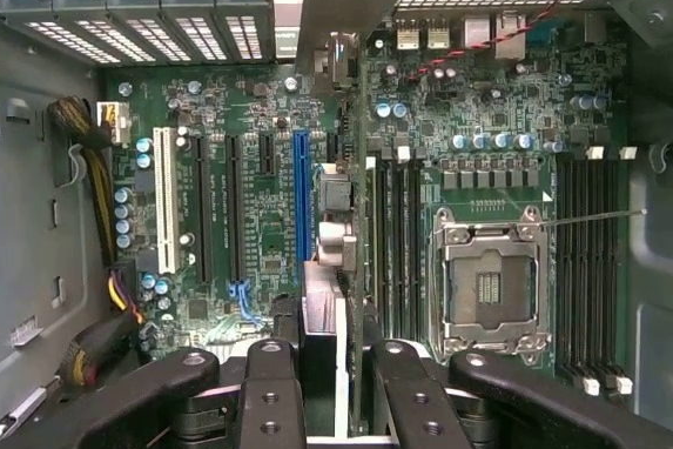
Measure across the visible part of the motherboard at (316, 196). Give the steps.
Actual size ≈ 27.3 cm
Edge pixels: (115, 196), (558, 196)
Apparent size = 558 - 115 = 443 px
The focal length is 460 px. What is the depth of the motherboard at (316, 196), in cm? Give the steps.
Depth = focal length · actual size / apparent size = 460 · 27.3 / 443 = 28.3 cm
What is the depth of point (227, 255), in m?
0.284
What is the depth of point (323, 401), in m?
0.117
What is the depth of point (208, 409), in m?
0.095
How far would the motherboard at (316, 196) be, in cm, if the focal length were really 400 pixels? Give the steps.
Depth = focal length · actual size / apparent size = 400 · 27.3 / 443 = 24.7 cm
